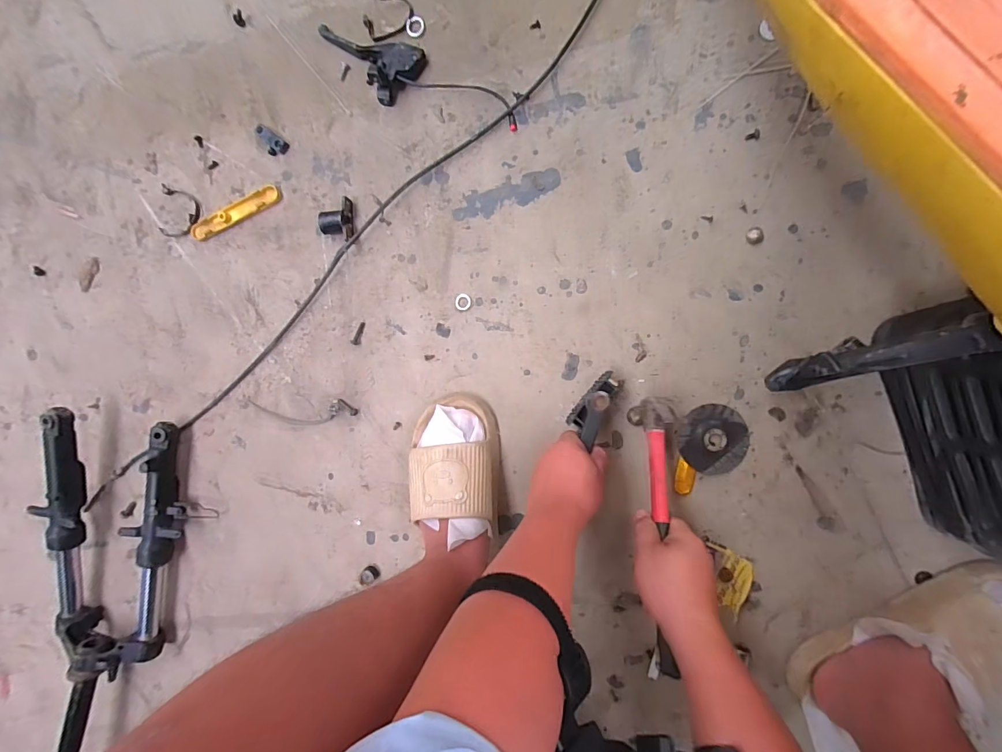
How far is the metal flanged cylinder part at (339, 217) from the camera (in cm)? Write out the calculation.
Edges: (346, 196), (346, 240)
Actual size ≈ 6.2 cm
Size in the image = 240 − 196 = 44 px
Focal length ≈ 430 px
Depth = focal length × actual size / size in the image = 430 × 6.2 / 44 = 60.6 cm
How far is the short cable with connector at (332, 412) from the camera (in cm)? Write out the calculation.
Edges: (259, 410), (358, 408)
Actual size ≈ 14.5 cm
Size in the image = √((358 − 259)² + (410 − 408)²) = 99 px
Depth = focal length × actual size / size in the image = 430 × 14.5 / 99 = 63.0 cm
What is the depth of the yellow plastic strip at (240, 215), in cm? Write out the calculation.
Edges: (191, 237), (280, 190)
Actual size ≈ 14.8 cm
Size in the image = √((280 − 191)² + (237 − 190)²) = 101 px
Depth = focal length × actual size / size in the image = 430 × 14.8 / 101 = 63.0 cm
